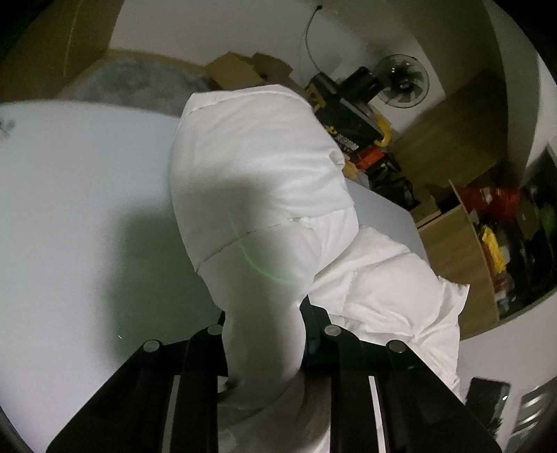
[request] If I drew a straight line from the white puffy jacket at [258, 195] to the black fan at [404, 82], how long would it be? Measure in cm. Leave out the unit.
[reply] 165.1
[request] As seen in the photo, which lies farther from the camera: the white puffy jacket at [258, 195] or the spot at pixel [428, 164]?
[reply] spot at pixel [428, 164]
[request] Which is farther out, the spot at pixel [401, 137] or the black fan at [404, 82]?
[reply] spot at pixel [401, 137]
[request] Checking: how far is the spot at pixel [449, 263] from my camera right now? Measure in cm. Leave out the unit.
[reply] 123.1
[request] Nearer to camera: the spot at pixel [173, 232], or the spot at pixel [340, 107]?
[reply] spot at pixel [173, 232]
